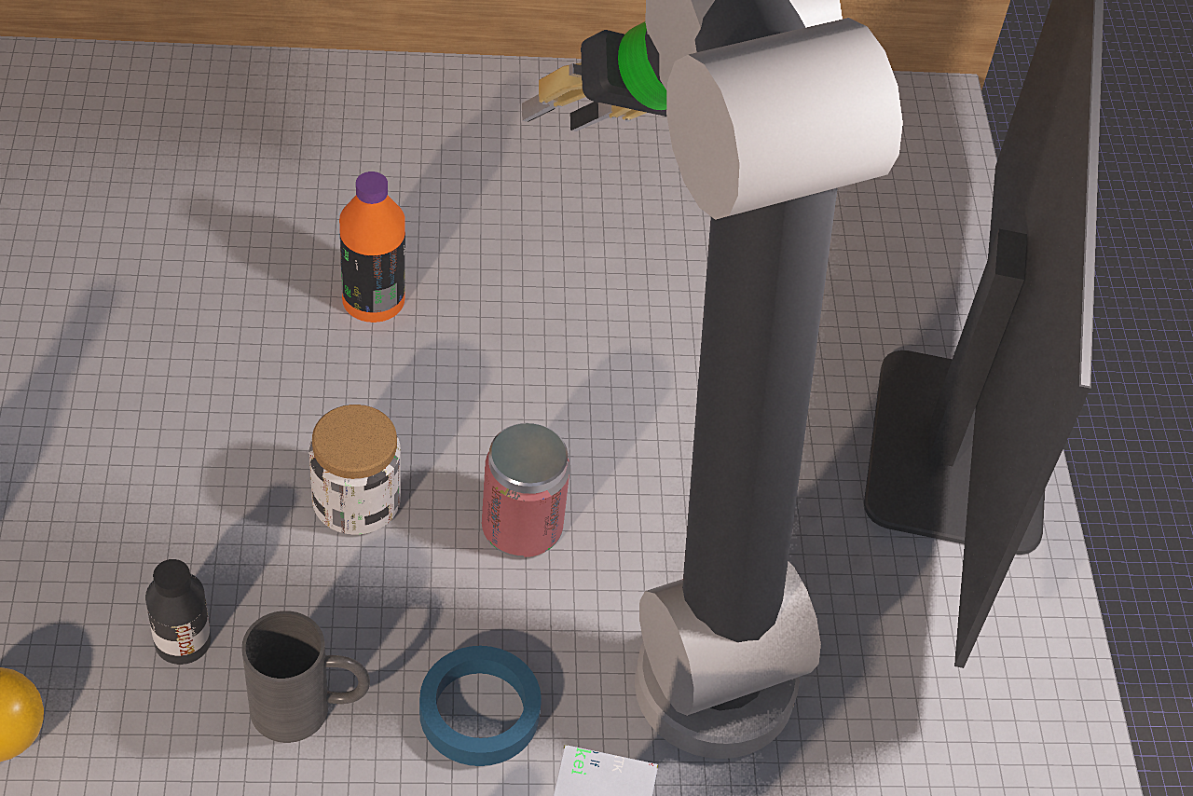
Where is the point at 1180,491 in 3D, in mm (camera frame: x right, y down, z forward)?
(834, 134, 2732)

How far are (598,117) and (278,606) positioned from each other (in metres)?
0.516

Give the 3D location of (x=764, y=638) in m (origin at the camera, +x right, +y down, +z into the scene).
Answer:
(0.137, 0.197, 1.561)

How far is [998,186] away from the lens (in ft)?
6.322

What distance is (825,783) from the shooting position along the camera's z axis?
163.4 cm

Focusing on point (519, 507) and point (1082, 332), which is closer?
point (1082, 332)

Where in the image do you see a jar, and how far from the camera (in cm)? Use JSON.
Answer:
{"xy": [355, 469], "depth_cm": 167.4}

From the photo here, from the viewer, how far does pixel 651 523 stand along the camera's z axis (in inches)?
70.34

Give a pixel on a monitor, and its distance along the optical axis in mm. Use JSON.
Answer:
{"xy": [1006, 339], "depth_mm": 1677}

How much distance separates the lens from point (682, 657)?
1.552 metres

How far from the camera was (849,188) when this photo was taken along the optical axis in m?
2.083

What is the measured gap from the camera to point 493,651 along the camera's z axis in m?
1.660

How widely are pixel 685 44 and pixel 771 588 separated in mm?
432

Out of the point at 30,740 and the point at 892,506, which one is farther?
the point at 892,506

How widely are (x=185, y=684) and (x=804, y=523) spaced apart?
1.922 ft

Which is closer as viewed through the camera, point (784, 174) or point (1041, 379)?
point (784, 174)

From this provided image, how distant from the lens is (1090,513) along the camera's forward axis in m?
2.695

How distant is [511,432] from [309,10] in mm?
662

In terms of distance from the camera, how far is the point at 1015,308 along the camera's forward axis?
1.660 m
